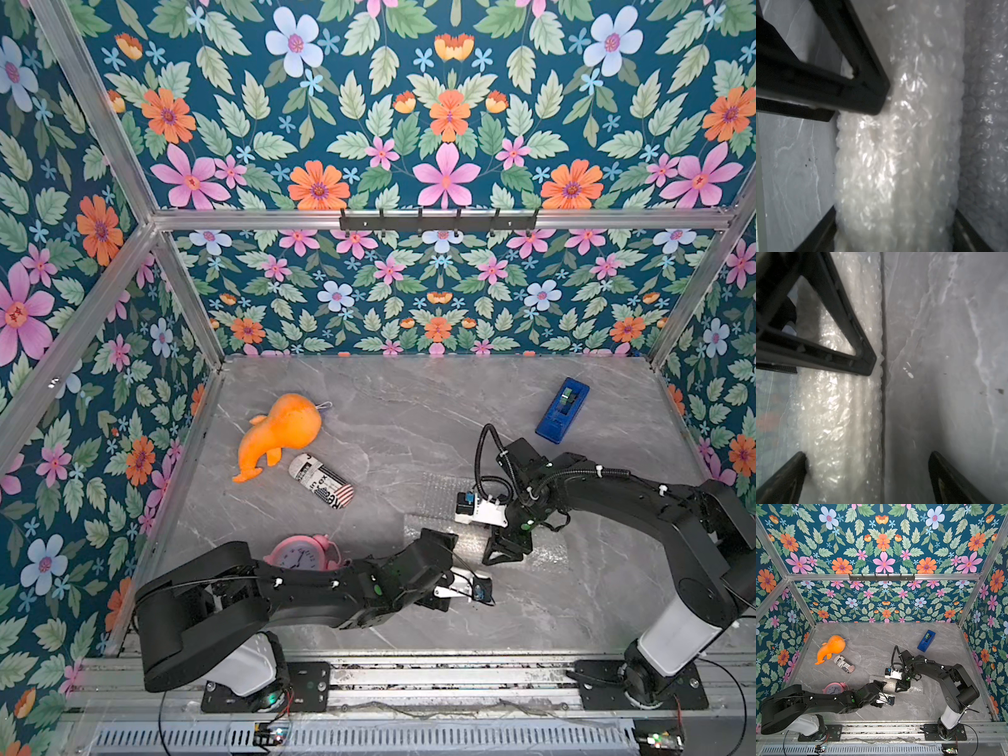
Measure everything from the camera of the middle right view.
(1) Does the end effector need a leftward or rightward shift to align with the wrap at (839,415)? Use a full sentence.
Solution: The lateral correction needed for the wrap at (839,415) is to the left.
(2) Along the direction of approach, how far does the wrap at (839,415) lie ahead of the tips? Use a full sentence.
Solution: Measured along the approach axis, the fingertips are short of the wrap at (839,415) by 1.2 centimeters.
